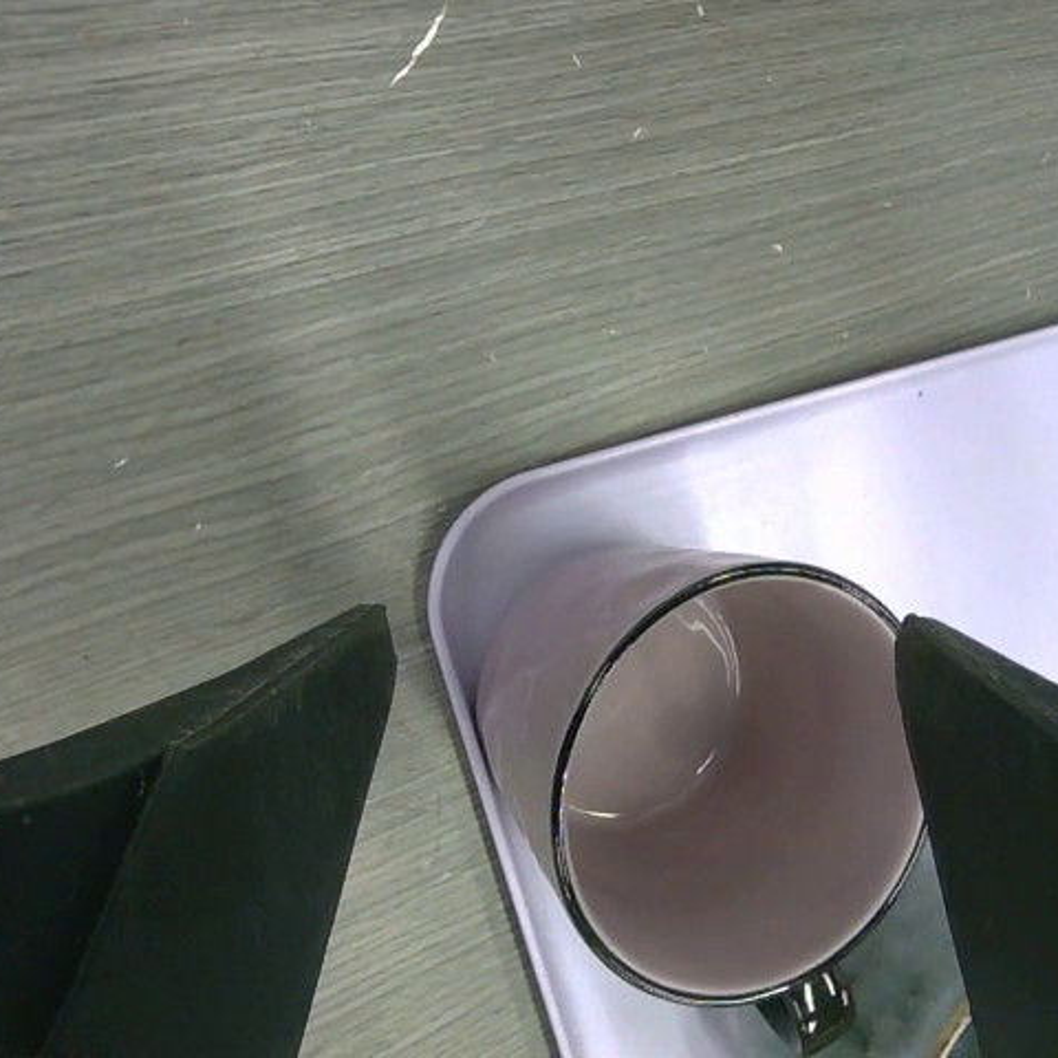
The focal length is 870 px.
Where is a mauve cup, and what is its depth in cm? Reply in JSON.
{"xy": [691, 726], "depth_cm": 25.2}
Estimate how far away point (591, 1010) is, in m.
0.253
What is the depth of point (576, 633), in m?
0.178
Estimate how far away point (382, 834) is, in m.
0.229
